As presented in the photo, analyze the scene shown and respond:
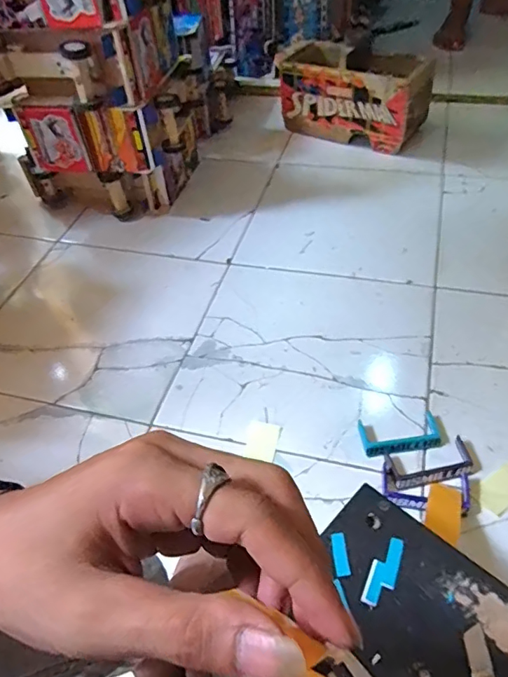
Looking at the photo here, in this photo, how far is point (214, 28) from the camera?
1.395 m

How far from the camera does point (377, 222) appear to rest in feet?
3.400

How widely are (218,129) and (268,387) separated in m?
0.875

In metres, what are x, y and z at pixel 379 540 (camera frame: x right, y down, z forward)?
(0.123, 0.198, 0.481)

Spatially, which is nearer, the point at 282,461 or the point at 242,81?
the point at 282,461

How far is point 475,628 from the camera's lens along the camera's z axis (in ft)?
1.387

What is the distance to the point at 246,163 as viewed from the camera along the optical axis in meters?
1.229

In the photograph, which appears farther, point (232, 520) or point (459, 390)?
point (459, 390)

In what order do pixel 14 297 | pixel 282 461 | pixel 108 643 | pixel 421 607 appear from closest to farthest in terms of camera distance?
1. pixel 108 643
2. pixel 421 607
3. pixel 282 461
4. pixel 14 297

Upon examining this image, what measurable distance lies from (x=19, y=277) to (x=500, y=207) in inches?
38.99

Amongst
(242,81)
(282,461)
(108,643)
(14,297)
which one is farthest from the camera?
(242,81)

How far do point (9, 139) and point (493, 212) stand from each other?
1.496 metres

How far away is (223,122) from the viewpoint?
1378 mm

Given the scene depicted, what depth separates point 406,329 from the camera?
32.74 inches

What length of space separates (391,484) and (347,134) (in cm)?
90.8

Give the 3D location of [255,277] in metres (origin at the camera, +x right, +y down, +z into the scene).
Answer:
(0.003, -0.117, 0.959)

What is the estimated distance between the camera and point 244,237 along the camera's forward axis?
1.047m

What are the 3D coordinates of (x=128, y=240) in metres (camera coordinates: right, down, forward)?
(-0.273, -0.212, 1.093)

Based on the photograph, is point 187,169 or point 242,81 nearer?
point 187,169

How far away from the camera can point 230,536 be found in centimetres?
16.1

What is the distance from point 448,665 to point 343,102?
1124 millimetres

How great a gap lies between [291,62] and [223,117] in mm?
272

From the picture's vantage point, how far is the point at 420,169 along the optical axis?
45.15 inches
